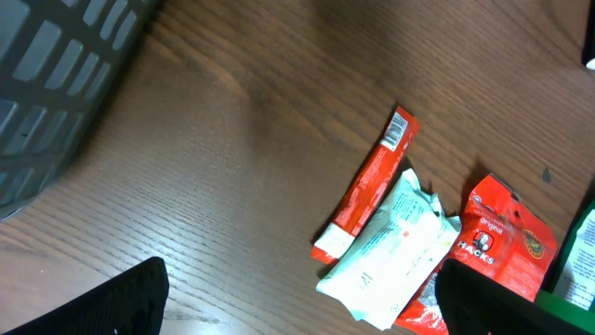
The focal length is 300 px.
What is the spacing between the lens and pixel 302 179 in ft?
0.876

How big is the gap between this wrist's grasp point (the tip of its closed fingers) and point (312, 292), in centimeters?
19.6

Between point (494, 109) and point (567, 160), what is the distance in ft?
0.352

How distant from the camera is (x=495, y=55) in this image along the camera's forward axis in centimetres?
29.8

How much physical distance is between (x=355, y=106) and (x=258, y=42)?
101mm

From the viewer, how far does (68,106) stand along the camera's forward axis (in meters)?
0.166

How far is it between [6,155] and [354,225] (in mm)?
232

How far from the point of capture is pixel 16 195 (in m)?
0.166

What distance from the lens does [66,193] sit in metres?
0.233

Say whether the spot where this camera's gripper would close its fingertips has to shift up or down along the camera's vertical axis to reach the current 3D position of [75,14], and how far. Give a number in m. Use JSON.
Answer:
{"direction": "up", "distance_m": 0.102}

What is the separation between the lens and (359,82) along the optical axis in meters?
0.273

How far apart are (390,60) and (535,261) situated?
23.0cm

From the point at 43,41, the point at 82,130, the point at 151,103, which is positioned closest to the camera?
the point at 43,41

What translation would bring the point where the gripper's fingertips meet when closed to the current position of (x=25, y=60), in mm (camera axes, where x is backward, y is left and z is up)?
(-23, 107, 76)

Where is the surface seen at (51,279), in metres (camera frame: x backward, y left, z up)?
(-0.234, 0.194, -0.087)

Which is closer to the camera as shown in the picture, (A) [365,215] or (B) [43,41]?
(B) [43,41]

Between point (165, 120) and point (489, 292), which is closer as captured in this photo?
point (489, 292)

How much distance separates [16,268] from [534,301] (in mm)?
446

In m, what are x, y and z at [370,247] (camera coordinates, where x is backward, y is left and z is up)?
(-0.259, -0.061, -0.067)

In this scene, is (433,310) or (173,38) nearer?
(173,38)

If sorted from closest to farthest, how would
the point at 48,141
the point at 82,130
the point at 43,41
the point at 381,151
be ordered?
the point at 43,41 < the point at 48,141 < the point at 82,130 < the point at 381,151

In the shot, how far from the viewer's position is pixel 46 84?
138 millimetres

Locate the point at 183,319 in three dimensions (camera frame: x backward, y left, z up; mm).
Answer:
(-254, 98, -128)

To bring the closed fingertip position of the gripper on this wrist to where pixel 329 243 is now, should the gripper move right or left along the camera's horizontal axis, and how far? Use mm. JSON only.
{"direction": "right", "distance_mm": 27}

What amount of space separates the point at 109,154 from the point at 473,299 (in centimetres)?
25.7

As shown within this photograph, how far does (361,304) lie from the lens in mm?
267

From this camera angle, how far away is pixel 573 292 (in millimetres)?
316
